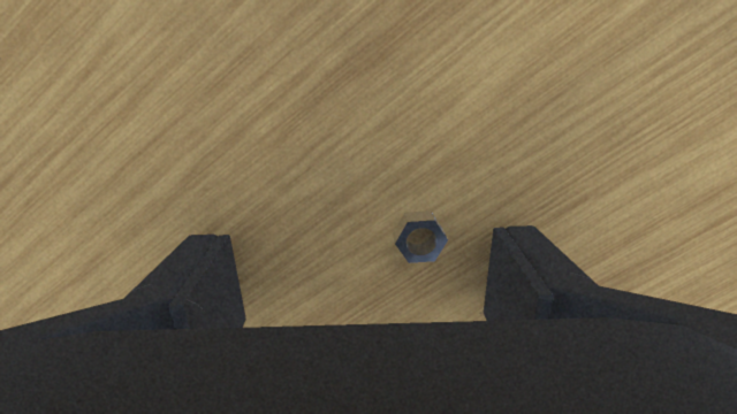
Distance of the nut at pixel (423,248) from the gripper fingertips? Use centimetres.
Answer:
Close to 1.4 cm.
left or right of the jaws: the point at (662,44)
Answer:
That's right.
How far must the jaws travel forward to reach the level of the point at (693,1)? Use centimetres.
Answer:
0.5 cm along the approach axis.
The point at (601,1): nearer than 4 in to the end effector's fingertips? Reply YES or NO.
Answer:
YES
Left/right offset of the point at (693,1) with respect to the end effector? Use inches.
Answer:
Maybe 2.3 in right.
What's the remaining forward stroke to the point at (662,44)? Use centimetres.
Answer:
Something like 0.5 cm.
